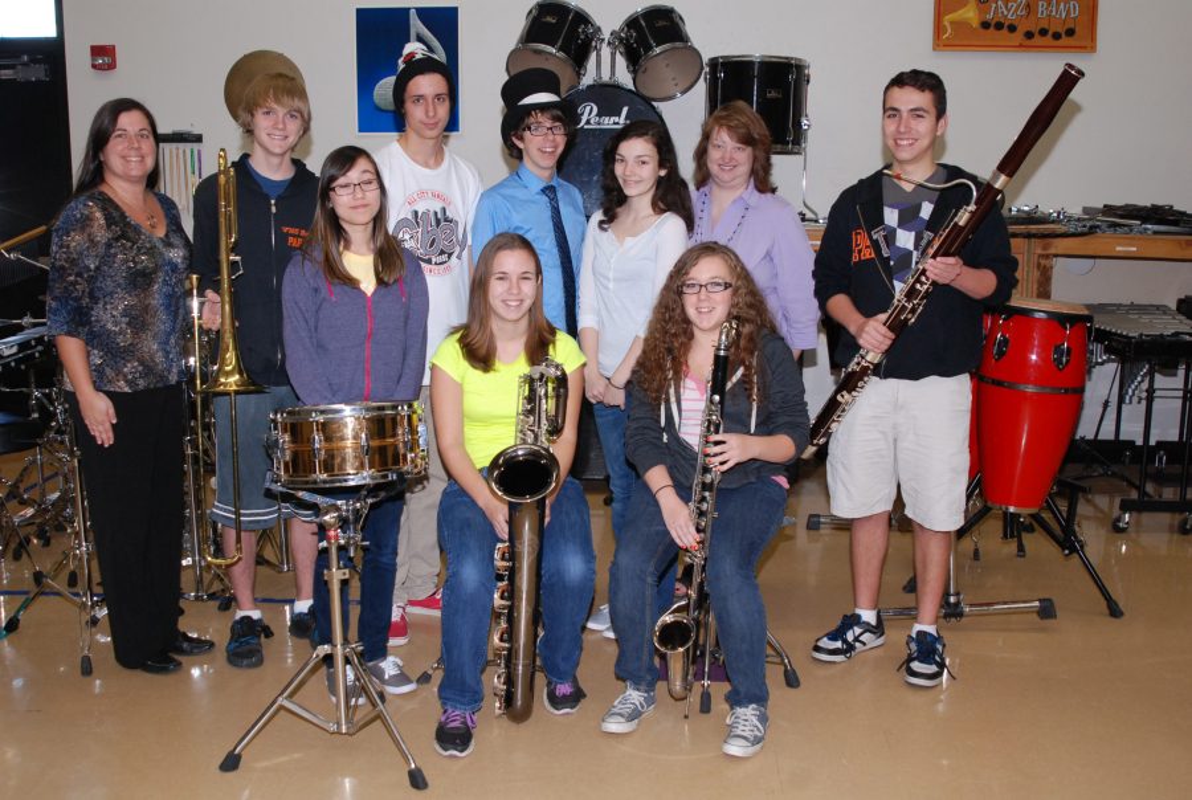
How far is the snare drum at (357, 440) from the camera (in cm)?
222.5
